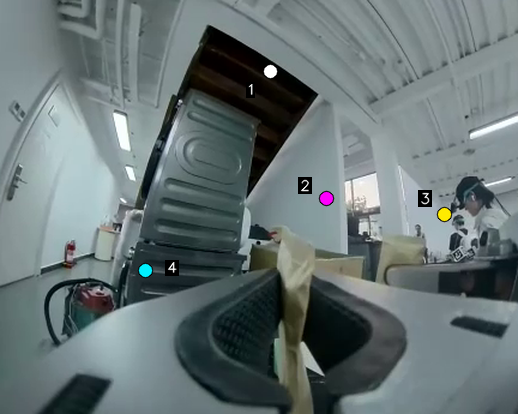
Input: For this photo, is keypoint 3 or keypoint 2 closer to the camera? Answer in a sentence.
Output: Keypoint 2 is the nearer one.
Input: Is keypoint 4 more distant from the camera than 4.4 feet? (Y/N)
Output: N
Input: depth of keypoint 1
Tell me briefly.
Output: Estimated at 4.8 feet.
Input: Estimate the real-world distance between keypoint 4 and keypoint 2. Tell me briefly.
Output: approx 4.5 feet
